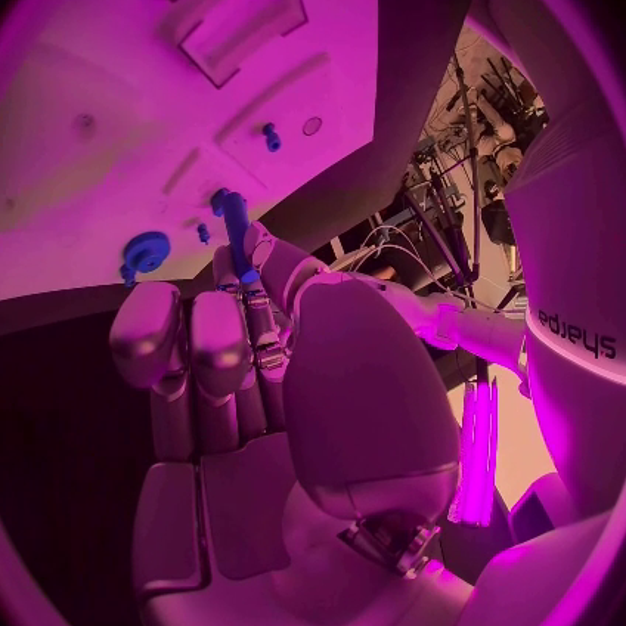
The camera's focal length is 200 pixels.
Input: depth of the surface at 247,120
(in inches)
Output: 5.3
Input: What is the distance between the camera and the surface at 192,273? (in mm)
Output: 347
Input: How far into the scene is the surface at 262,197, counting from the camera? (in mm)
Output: 258
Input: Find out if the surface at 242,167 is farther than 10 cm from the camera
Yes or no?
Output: Yes
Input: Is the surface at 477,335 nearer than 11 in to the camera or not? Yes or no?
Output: No
